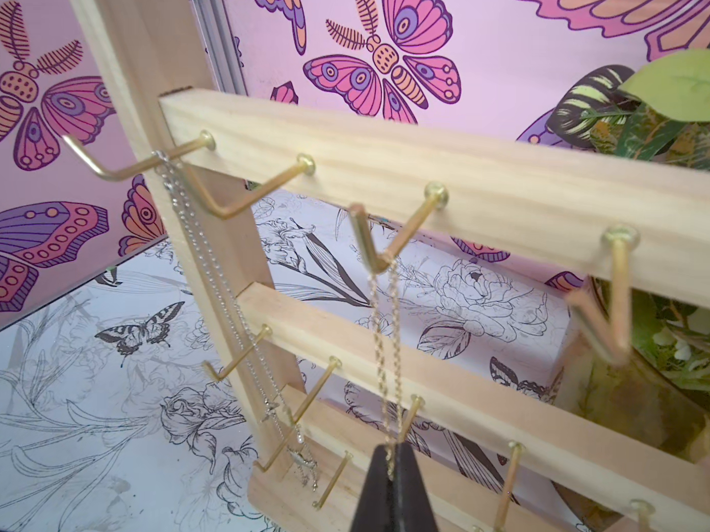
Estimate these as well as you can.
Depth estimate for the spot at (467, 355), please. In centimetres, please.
34.6 cm
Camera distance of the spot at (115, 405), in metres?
0.351 m
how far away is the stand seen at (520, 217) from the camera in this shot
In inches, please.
2.9 in
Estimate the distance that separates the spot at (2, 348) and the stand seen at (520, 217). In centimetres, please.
54.9 cm
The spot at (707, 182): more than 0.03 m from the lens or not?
yes
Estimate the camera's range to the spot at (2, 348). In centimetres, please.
41.8 cm
